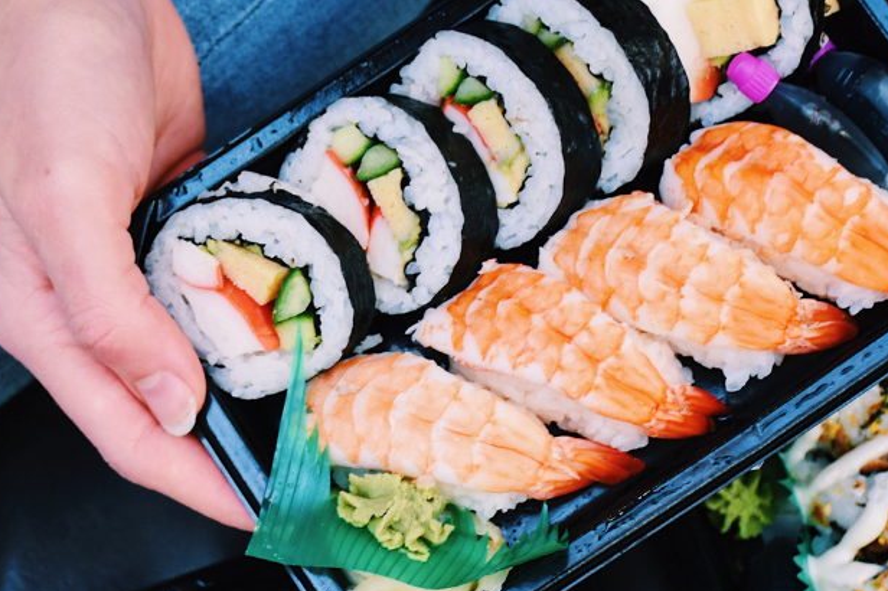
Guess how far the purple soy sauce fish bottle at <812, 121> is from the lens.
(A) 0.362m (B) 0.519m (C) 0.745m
A
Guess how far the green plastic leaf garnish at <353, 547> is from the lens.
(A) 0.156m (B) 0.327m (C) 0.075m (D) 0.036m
B
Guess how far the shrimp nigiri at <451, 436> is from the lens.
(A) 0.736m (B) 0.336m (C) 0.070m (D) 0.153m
B
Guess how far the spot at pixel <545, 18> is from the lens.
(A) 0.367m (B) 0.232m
A
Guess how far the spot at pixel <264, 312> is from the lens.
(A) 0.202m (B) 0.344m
B
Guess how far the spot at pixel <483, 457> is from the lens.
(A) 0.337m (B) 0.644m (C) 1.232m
A
